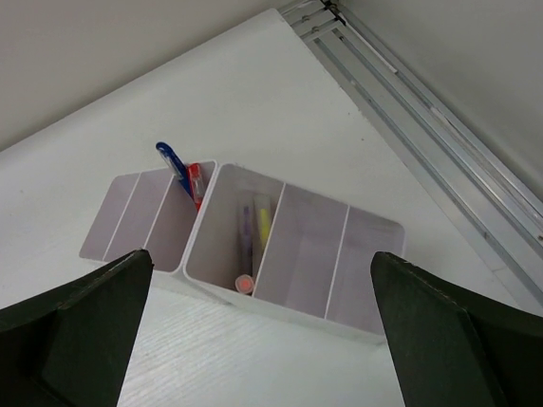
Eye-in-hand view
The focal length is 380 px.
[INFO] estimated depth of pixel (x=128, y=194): 356 mm
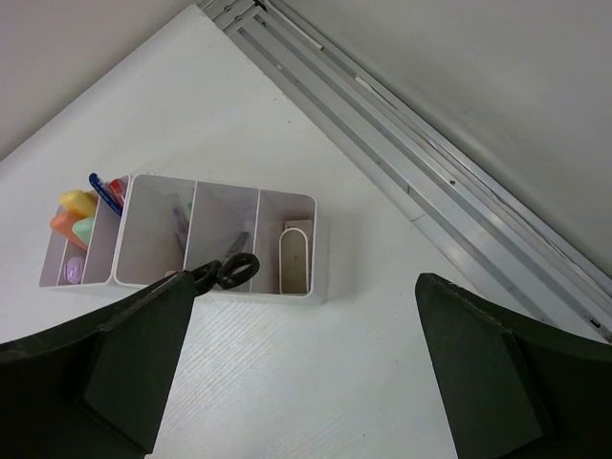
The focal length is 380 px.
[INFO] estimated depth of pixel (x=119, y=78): 541 mm
